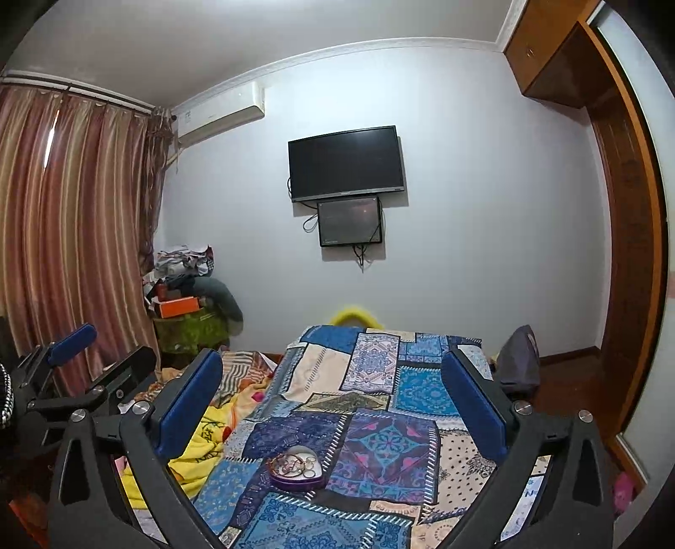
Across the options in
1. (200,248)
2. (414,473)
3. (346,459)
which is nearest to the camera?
(414,473)

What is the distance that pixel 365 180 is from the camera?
4.955 feet

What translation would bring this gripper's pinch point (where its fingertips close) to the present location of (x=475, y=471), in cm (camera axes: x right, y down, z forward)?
(24.9, 29.2, 17.3)

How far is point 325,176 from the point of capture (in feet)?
5.15

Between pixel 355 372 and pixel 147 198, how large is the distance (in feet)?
7.08

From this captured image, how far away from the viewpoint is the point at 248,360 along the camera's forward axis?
1222 millimetres

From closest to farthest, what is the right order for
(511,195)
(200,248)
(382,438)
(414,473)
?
(414,473), (382,438), (511,195), (200,248)

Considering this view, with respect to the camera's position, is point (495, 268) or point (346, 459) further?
point (495, 268)

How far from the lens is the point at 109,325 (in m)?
1.35

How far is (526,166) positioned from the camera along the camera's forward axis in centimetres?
126.0

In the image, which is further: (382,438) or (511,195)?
(511,195)

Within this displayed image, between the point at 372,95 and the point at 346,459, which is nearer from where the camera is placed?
the point at 346,459

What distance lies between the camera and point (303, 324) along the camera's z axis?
1.83 metres

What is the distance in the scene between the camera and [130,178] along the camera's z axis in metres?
1.59

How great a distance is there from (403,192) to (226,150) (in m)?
1.41

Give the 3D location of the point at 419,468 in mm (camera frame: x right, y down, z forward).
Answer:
(168, 350, 369)

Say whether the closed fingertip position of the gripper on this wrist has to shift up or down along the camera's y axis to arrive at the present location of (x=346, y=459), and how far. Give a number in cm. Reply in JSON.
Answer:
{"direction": "down", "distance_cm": 31.1}

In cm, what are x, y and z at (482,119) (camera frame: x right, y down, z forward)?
(104.1, -108.3, 129.5)

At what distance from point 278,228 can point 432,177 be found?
108.6cm

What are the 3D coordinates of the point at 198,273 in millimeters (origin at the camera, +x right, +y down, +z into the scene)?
(-945, -44, 1731)

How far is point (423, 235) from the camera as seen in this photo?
5.020ft

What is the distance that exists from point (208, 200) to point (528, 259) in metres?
2.43

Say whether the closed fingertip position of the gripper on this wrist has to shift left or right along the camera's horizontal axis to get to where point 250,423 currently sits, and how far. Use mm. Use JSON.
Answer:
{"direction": "left", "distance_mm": 191}

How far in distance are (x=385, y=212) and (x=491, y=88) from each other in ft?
4.29

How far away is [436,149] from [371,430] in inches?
63.23

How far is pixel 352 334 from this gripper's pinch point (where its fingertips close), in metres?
0.93

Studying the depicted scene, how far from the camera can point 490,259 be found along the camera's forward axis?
1.43m
